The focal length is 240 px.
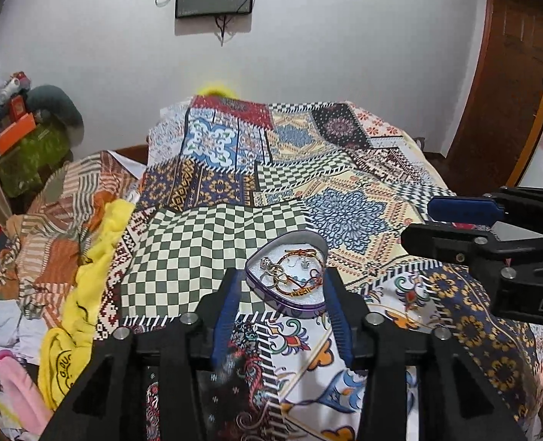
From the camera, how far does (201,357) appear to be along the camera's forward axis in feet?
0.205

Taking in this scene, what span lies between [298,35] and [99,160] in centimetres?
119.0

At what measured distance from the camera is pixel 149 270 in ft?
0.859

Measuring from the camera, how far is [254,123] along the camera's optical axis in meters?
0.622

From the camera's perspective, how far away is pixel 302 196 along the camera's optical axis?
15.37 inches

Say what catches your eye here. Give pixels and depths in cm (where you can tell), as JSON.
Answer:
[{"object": "purple heart-shaped tin", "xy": [313, 242], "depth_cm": 28.1}, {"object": "patchwork bedspread", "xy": [358, 213], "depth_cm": 33.9}, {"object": "red-orange cord bracelet", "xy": [297, 287]}]

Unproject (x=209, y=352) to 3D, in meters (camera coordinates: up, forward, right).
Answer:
(-0.042, 0.065, -0.020)

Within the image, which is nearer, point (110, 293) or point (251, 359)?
point (251, 359)

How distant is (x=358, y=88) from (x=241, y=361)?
1629mm

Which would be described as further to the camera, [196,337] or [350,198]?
[350,198]

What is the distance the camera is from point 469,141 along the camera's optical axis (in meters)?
1.418

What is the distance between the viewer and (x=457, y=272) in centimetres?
23.9

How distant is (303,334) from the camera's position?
225 mm

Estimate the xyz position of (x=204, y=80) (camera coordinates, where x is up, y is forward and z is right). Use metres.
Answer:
(0.793, 1.128, -0.394)

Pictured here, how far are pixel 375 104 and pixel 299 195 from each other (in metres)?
1.462

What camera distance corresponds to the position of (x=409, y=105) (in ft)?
4.721

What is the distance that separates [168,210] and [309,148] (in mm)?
397

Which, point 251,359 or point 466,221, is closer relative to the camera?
point 466,221
